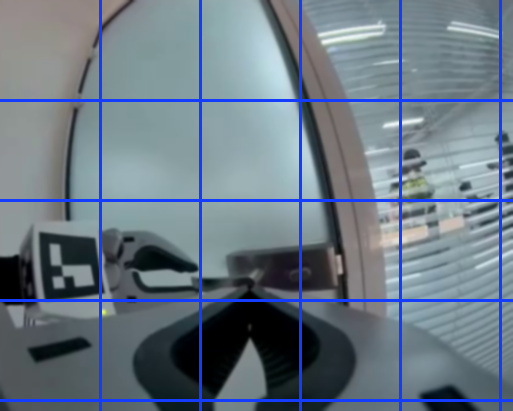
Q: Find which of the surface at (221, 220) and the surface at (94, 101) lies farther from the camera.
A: The surface at (94, 101).
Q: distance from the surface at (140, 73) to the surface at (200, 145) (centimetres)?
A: 37.2 cm.
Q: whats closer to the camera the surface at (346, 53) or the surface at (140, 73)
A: The surface at (346, 53).
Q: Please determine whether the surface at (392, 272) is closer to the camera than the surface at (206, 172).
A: Yes.
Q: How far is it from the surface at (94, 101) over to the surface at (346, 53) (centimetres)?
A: 84.9 cm.
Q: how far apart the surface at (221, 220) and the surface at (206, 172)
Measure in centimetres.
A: 9.8 cm.
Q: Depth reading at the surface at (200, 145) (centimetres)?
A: 34.3 cm.
